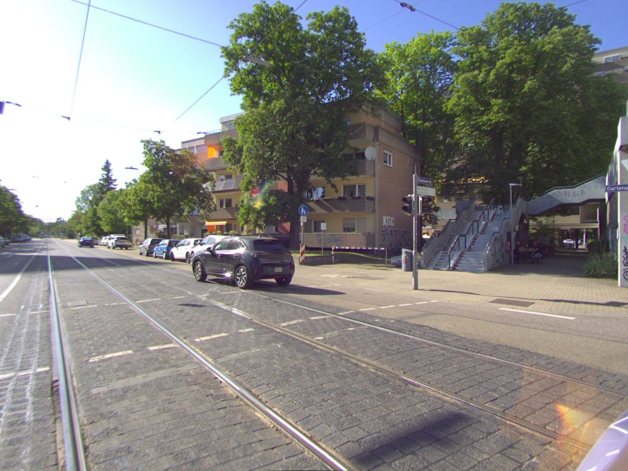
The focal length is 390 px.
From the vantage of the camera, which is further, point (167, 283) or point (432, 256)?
point (432, 256)

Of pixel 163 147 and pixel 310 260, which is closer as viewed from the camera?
pixel 310 260

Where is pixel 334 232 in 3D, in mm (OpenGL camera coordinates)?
(1652, 216, -31513)

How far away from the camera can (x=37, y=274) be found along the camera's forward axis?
1428cm

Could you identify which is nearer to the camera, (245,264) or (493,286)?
(245,264)

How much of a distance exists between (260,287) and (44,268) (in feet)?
37.2

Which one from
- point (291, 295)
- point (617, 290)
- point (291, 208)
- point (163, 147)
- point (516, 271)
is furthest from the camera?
point (163, 147)

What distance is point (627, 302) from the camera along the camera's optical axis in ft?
33.0

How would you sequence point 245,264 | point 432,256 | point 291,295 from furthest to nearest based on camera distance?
point 432,256, point 245,264, point 291,295

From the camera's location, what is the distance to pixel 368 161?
29966 millimetres

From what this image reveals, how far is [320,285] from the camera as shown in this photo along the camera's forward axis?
12.1 m

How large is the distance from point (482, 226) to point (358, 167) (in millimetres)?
9963

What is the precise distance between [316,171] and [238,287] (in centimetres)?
1978

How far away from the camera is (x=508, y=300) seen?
393 inches

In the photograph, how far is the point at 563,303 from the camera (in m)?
9.69

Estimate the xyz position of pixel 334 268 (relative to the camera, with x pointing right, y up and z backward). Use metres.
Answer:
(0.96, -1.51, -18.48)

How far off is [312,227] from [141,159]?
17248 millimetres

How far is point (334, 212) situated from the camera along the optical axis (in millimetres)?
33343

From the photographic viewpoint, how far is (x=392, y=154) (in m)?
33.3

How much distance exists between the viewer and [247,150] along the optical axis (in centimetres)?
2576

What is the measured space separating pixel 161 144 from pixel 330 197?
17179 mm

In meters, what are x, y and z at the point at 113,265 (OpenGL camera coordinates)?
(-9.69, -1.38, -18.71)

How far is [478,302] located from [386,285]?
3544mm
